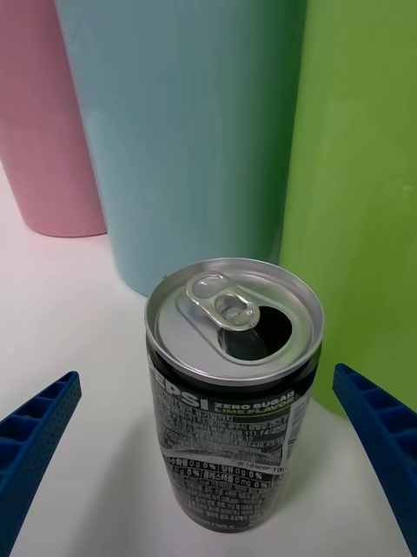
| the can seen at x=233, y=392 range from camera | 8.5 cm |
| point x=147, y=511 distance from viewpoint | 14.9 cm |
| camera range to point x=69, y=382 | 13.4 cm |
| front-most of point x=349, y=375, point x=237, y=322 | point x=237, y=322 |
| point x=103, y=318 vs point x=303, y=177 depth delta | 10.1 cm |
